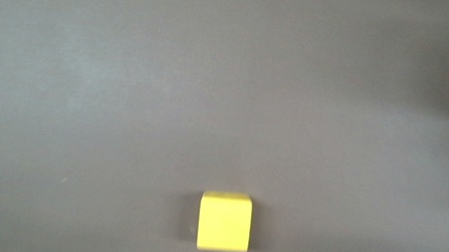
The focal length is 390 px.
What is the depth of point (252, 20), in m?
0.409
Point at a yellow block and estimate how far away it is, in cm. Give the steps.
Pixel: (224, 212)
Endpoints: (198, 219), (250, 224)
Size in the image = √((250 − 198)² + (224 − 219)²) = 52 px
Real size ≈ 5.0 cm
Depth = focal length × real size ÷ size in the image = 390 × 5.0 ÷ 52 = 37.5 cm
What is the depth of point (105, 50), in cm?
41.1
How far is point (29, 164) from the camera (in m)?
0.417
